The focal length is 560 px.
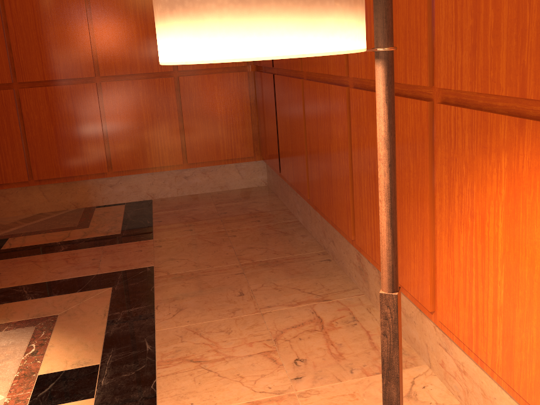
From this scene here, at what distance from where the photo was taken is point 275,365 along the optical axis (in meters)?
2.28

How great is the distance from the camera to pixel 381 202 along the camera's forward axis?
3.01 feet

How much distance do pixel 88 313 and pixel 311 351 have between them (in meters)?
1.20

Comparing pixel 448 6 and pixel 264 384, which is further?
pixel 264 384

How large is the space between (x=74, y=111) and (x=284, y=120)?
184 cm

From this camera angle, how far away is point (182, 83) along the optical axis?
184 inches

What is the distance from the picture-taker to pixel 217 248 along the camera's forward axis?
3.62 metres

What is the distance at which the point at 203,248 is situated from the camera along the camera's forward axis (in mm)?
3645

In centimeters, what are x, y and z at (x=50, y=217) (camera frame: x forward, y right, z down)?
(460, -179, 12)

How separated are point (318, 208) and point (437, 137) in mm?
1567

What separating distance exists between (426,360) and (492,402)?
17.9 inches

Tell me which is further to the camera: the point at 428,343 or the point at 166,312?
the point at 166,312

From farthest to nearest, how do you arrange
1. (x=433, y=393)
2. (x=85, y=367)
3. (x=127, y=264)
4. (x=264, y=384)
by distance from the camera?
1. (x=127, y=264)
2. (x=85, y=367)
3. (x=264, y=384)
4. (x=433, y=393)

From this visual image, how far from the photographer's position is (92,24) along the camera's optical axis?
443 cm

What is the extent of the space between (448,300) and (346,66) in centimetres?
119

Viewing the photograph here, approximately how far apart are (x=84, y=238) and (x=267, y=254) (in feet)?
4.68

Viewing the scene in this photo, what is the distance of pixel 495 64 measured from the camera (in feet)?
4.62

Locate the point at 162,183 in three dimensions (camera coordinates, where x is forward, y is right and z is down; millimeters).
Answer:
(4907, -943, -167)

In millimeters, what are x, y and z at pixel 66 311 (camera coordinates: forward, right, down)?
(2904, -1032, 553)

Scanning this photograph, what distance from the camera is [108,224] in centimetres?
430

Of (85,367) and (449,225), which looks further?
(85,367)

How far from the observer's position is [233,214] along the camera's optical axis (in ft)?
14.2

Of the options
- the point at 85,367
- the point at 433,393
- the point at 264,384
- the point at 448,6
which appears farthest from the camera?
the point at 85,367
